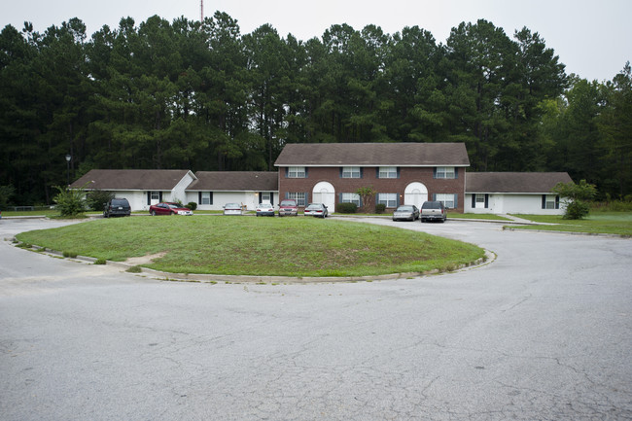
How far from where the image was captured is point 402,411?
161 inches

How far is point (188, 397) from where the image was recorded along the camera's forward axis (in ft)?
14.5

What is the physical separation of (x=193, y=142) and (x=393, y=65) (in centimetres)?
3238

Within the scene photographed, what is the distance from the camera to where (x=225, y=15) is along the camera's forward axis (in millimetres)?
72000

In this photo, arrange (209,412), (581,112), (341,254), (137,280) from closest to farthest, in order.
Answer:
(209,412) < (137,280) < (341,254) < (581,112)

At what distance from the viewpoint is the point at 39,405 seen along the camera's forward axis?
426 centimetres

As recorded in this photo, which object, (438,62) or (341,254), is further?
(438,62)

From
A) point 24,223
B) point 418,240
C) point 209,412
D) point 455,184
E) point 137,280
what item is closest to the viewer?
point 209,412

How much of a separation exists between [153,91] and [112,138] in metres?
9.13

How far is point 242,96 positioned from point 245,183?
15.5 metres

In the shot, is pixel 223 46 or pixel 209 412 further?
pixel 223 46

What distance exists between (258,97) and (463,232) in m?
50.4

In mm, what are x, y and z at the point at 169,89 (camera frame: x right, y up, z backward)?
(-20360, 16775, -59938)

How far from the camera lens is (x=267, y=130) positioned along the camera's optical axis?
7050 centimetres

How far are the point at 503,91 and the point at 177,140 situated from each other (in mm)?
48849

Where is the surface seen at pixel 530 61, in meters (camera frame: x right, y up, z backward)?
(34.71, 24.09, -69.75)

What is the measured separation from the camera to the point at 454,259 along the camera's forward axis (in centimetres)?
1478

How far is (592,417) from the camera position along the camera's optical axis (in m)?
3.99

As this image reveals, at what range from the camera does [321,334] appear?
6.41 m

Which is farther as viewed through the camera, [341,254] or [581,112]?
[581,112]

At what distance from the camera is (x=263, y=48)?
69.8m

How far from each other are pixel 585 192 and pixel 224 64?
1994 inches

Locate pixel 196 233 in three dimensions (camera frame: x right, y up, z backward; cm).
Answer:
(-481, -94, -1739)
